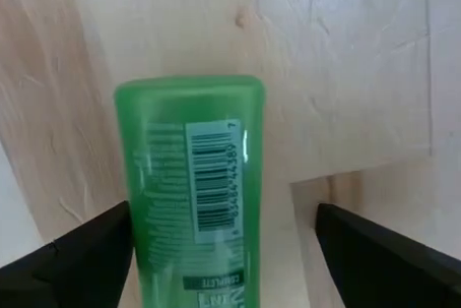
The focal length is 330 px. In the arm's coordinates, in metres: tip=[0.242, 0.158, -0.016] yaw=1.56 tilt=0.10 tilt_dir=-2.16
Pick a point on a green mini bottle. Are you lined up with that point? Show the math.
Green mini bottle: pixel (192, 199)
Spot straight below the gripper: (229, 216)
Offset right in the image ≈ -0.009 m
Offset up in the image ≈ 0.017 m
Image right, in the arm's axes = (cos(yaw), sin(yaw)) = (cos(1.56), sin(1.56)) = (0.011, 1.000)
Image up, in the arm's axes = (-sin(yaw), cos(yaw)) = (-1.000, 0.011)
Move = offset right × image right + offset up × image up = -0.009 × (0.011, 1.000) + 0.017 × (-1.000, 0.011) = (-0.017, -0.009) m
New position = tip + move = (0.242, 0.158) + (-0.017, -0.009) = (0.225, 0.149) m
Length of the move = √((-0.017)² + (-0.009)²) = 0.019 m
Lined up (within 0.02 m)? 0.019 < 0.02, so yes
